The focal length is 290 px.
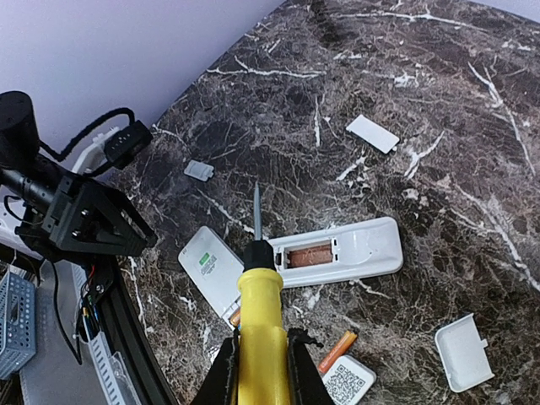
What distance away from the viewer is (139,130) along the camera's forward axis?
0.28 meters

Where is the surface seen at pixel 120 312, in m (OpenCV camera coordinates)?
(-0.205, 0.158, 0.364)

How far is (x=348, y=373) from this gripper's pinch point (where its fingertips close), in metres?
0.14

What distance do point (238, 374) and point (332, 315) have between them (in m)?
0.18

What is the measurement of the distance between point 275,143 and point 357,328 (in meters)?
0.24

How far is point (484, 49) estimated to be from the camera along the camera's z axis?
0.26m

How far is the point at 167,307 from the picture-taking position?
32.8 cm

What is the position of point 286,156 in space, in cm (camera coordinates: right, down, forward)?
(2.9, -5.6, 34.3)

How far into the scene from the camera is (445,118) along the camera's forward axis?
260 mm

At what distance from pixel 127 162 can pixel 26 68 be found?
366 millimetres

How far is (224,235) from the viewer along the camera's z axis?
33.5cm

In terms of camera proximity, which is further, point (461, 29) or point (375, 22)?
point (375, 22)

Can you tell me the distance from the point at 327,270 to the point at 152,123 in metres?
0.52

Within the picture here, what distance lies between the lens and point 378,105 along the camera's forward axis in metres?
0.31

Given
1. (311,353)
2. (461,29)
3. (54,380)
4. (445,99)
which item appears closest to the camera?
(311,353)

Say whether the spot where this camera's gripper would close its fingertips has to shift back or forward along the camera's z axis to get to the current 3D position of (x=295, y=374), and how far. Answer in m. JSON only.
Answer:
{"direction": "back", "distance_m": 0.025}

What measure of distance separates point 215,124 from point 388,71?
0.27 meters

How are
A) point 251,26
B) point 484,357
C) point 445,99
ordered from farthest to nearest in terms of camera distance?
1. point 251,26
2. point 445,99
3. point 484,357

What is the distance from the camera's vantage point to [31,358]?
1.451 feet

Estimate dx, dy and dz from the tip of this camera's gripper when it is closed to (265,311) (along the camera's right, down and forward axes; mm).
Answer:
(1, -14, 2)

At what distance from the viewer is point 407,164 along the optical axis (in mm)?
262

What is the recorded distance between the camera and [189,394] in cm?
26.1

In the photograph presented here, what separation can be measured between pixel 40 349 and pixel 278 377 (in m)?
0.66

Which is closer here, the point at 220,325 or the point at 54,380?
the point at 220,325

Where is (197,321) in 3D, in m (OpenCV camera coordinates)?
(-0.072, 0.132, 0.299)

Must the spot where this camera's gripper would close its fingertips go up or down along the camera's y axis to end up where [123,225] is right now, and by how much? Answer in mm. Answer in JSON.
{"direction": "up", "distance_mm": 31}

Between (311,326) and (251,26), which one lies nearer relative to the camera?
(311,326)
